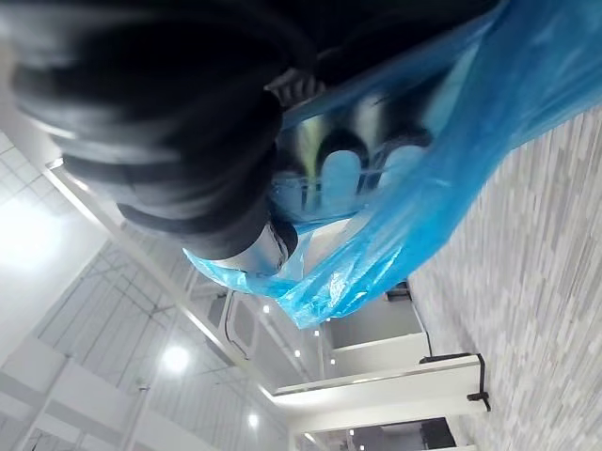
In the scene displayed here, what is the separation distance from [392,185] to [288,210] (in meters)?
0.04

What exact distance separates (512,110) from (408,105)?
0.03 m

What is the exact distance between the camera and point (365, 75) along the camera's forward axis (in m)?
0.07

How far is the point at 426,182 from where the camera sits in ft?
0.34

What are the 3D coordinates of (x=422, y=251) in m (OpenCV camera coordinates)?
(0.055, 0.007, 0.121)

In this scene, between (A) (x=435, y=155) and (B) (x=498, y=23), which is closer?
(B) (x=498, y=23)

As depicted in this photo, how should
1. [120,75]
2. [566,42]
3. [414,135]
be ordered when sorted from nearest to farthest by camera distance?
[120,75], [566,42], [414,135]

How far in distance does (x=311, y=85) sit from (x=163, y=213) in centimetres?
4.5

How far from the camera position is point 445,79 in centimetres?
7.8

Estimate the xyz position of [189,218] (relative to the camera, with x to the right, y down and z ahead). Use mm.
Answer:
(-24, -4, 67)

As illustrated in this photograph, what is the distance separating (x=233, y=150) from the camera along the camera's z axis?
0.171ft

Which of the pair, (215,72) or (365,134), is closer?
(215,72)

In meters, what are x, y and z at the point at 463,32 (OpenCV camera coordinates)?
(0.039, -0.046, 0.065)

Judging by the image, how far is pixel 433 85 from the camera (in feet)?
0.26

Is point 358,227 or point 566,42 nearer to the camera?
point 566,42

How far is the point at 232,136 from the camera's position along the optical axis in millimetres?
51

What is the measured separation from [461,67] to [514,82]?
16 millimetres

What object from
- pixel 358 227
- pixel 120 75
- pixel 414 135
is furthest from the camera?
pixel 358 227

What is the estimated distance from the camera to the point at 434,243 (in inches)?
4.70

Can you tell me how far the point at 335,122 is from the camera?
3.35 inches

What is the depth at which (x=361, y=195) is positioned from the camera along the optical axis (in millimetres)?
109

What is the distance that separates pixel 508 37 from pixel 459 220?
6.5 cm

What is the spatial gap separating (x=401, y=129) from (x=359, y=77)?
0.093ft
